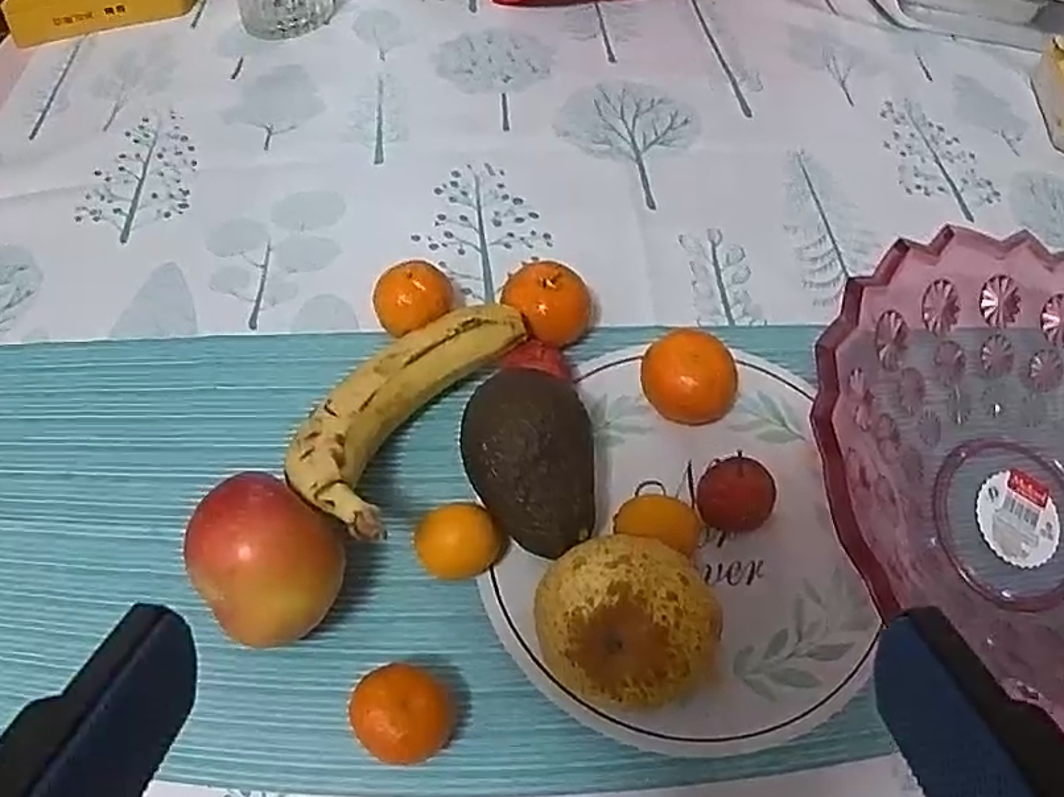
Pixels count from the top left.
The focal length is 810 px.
Q: If a push sent the small red fruit at pixel (739, 492) sliding away from the spotted yellow banana, which direction would it head from the camera's viewpoint, left or right?
A: right
Q: Is it true or false that the red-and-yellow apple lies on the side of the dark green avocado opposite the left?
A: false
